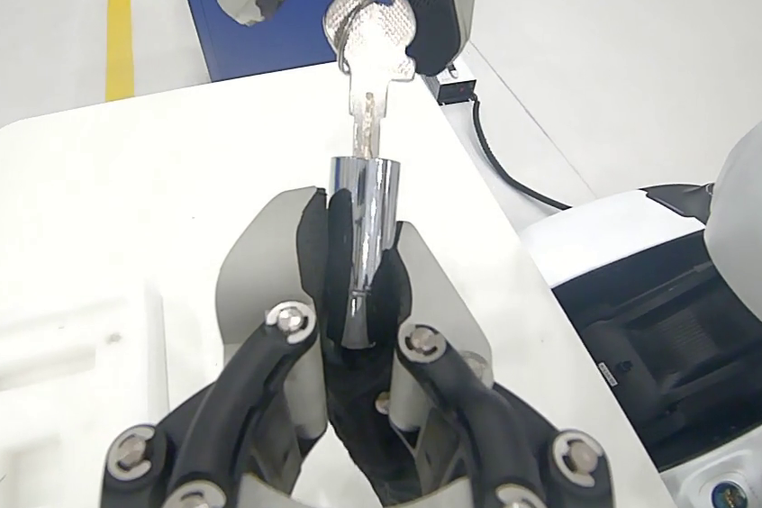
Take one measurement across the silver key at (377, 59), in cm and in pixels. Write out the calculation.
Actual size ≈ 2.0 cm
Edge pixels: (338, 59), (411, 59)
Size in the image = 411 − 338 = 73 px
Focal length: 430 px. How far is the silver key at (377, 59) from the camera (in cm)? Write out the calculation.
Distance from the camera = focal length × actual size ÷ size in the image = 430 × 2.0 ÷ 73 = 11.8 cm
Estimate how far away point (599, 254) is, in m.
0.74
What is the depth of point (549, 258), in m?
0.75
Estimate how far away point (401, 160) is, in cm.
53.8
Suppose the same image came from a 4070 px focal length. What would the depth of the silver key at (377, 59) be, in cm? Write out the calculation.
Distance from the camera = focal length × actual size ÷ size in the image = 4070 × 2.0 ÷ 73 = 111.5 cm
